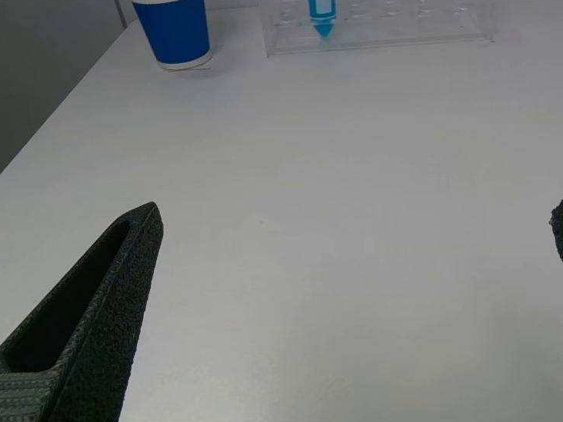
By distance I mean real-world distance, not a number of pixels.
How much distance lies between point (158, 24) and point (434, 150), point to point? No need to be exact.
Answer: approximately 31 centimeters
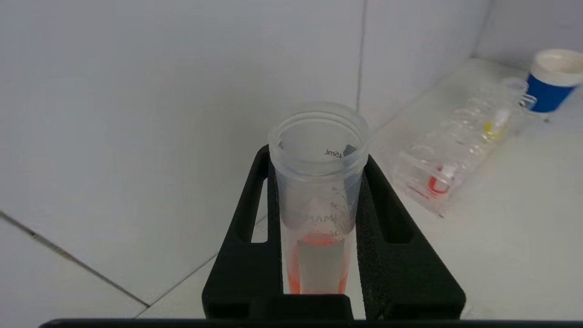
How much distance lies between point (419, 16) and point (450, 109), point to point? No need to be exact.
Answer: approximately 21 centimeters
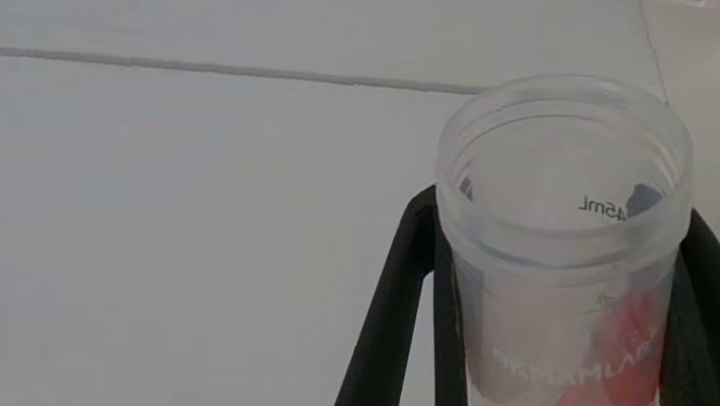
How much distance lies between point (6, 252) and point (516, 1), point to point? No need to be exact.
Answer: approximately 28 centimeters
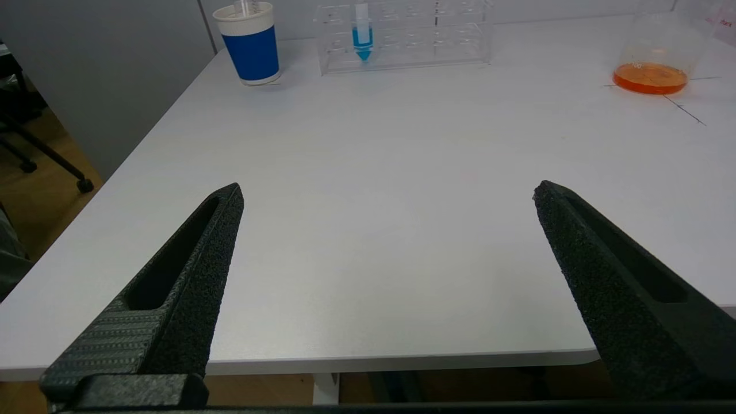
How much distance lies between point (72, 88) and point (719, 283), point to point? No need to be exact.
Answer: approximately 108 centimeters
